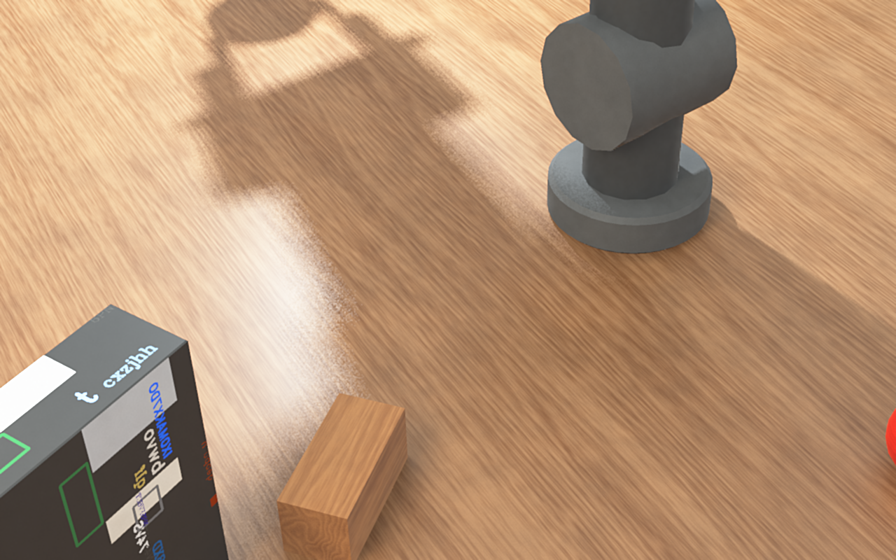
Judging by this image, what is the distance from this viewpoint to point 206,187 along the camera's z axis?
1170mm

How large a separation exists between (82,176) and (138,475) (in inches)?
20.28

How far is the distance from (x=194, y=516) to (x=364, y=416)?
0.143 m

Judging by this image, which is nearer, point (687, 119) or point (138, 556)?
point (138, 556)

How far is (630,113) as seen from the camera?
99.6 cm

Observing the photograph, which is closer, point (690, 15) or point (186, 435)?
point (186, 435)

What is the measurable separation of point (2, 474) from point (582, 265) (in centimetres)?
53.7

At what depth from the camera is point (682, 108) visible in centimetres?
103.5

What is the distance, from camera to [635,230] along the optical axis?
3.508ft

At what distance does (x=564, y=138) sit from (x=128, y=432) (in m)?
0.605

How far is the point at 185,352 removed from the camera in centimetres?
72.9

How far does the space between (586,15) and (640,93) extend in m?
0.078

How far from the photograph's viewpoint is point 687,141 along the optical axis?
120.9 cm

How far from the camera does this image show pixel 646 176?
3.516 feet

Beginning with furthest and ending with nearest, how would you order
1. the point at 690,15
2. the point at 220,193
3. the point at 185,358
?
1. the point at 220,193
2. the point at 690,15
3. the point at 185,358

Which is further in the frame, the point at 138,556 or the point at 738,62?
the point at 738,62

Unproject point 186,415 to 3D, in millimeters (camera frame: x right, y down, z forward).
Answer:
(-141, 73, 749)

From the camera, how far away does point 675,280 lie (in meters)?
1.063

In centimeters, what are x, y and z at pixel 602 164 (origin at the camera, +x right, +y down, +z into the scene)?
(11.9, -9.0, 107.6)

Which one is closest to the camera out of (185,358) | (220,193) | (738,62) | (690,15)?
(185,358)

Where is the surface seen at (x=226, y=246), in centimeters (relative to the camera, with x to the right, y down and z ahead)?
(-17.6, -2.6, 110.7)

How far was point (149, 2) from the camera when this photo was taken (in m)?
1.425

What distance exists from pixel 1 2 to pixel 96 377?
0.848m
